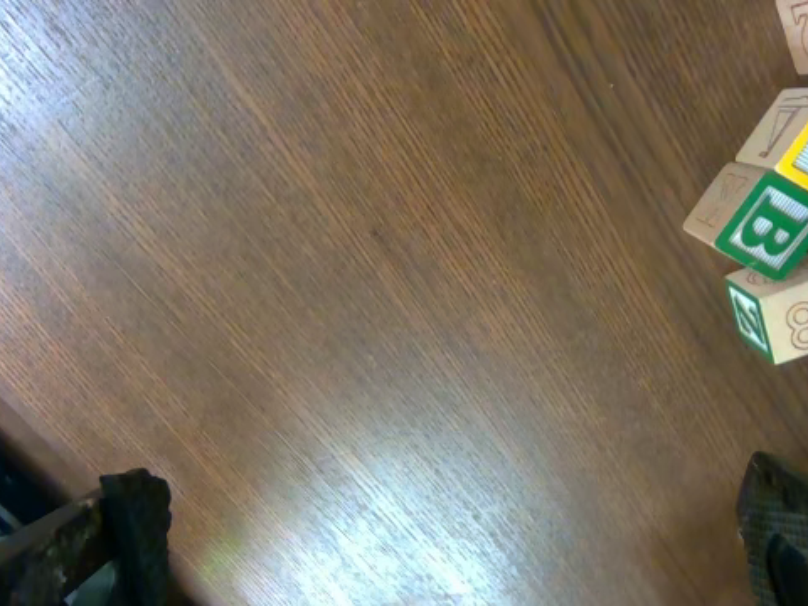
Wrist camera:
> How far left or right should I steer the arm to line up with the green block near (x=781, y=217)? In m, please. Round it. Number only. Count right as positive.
0.12
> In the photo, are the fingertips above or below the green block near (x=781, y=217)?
Below
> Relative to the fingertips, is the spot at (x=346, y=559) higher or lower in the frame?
Lower
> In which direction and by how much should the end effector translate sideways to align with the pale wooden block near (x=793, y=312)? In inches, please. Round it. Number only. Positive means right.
5
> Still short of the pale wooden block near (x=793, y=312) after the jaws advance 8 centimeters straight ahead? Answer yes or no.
Yes
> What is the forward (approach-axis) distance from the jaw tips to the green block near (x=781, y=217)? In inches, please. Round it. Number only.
4
